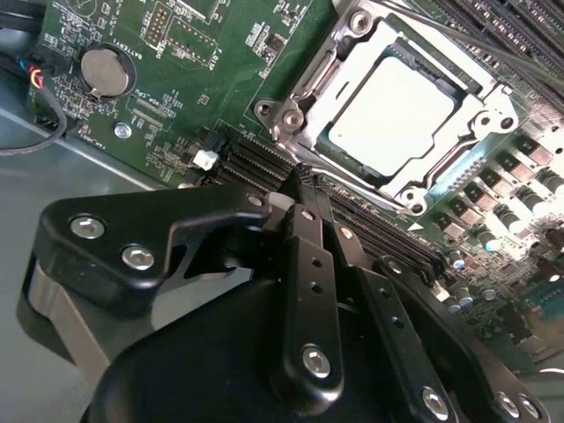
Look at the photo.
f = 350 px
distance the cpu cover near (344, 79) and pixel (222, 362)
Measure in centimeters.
12.0 cm.
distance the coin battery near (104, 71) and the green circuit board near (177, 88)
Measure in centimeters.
3.0 cm.
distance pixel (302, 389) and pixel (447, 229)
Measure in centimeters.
15.1 cm.
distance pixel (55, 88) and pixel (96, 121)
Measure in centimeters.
2.2 cm.
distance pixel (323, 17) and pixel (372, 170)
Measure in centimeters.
7.1 cm.
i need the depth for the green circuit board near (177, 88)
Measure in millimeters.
156 mm.
